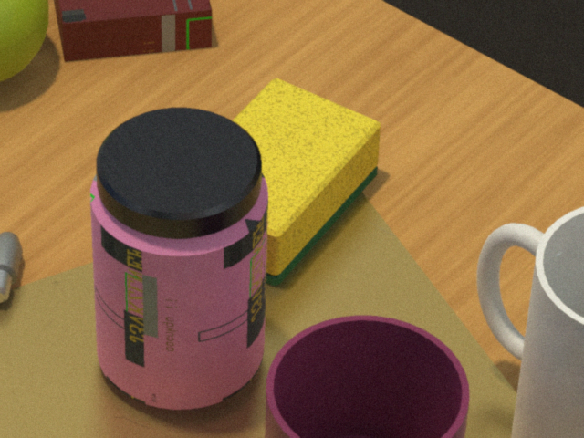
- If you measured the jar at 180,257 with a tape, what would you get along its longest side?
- close to 13.5 cm
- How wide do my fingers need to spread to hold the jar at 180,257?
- Roughly 7.4 cm.
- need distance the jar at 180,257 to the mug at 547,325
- That's roughly 15.4 cm.
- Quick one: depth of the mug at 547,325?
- Estimated at 98.2 cm.
